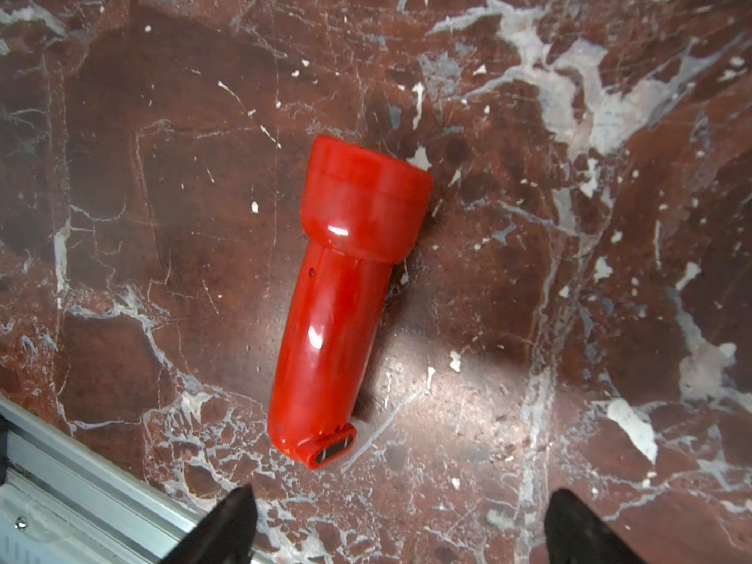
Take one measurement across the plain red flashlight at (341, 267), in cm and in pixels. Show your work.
Real size ≈ 11.6 cm
Edge pixels: (283, 453), (377, 153)
Size in pixels = √((377 − 283)² + (453 − 153)²) = 314 px
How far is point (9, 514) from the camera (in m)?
0.265
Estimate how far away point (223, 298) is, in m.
0.187
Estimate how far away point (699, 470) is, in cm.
13.9
